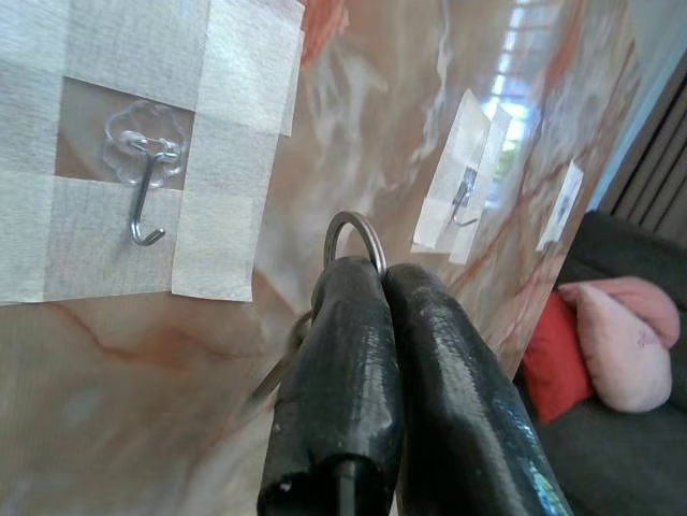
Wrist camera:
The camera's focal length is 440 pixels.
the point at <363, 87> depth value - 6.4 in
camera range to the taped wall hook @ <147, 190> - 4.5 in
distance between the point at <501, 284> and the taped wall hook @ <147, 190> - 14.1 in
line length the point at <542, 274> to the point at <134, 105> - 20.1 in
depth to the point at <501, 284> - 16.0 in
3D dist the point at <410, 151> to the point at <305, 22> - 3.5 in
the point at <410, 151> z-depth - 8.1 in
